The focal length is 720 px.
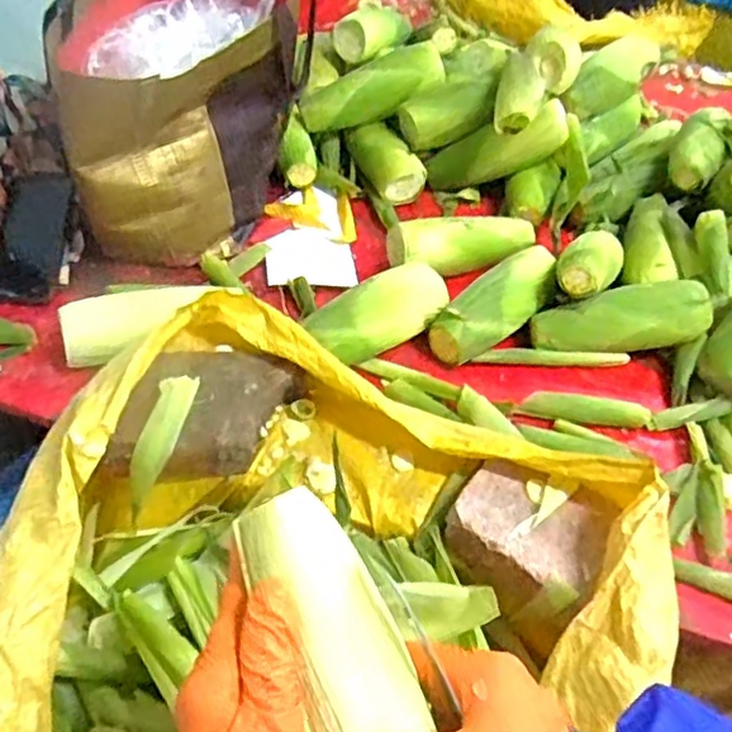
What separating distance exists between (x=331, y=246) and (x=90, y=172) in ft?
0.963

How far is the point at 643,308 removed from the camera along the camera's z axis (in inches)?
30.48

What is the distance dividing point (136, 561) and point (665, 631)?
456mm

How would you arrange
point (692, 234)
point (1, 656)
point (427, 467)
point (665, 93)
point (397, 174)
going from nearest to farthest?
point (1, 656), point (427, 467), point (692, 234), point (397, 174), point (665, 93)

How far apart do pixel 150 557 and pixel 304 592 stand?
0.359m

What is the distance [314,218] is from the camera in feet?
2.978

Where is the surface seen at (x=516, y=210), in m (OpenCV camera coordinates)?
(0.198, -0.205, 0.951)

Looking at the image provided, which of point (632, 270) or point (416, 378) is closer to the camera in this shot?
point (416, 378)

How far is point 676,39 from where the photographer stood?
4.689 ft

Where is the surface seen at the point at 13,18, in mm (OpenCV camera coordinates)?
(-399, -394, 817)

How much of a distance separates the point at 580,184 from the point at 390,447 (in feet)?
1.495

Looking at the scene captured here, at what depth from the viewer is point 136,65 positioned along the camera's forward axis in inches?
30.06

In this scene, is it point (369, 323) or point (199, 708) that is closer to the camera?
point (199, 708)

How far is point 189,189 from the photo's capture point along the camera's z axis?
76.9 cm

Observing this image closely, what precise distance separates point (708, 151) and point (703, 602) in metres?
0.555

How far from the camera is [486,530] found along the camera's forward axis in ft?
1.965

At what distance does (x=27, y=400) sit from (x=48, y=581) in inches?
8.55

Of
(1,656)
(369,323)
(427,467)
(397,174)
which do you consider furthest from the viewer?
(397,174)

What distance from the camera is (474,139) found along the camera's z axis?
0.959 meters

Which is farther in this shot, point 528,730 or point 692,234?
point 692,234

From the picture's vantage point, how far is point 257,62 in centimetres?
76.5

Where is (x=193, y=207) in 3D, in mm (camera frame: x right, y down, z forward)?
(-187, -172, 780)

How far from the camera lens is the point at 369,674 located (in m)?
0.365
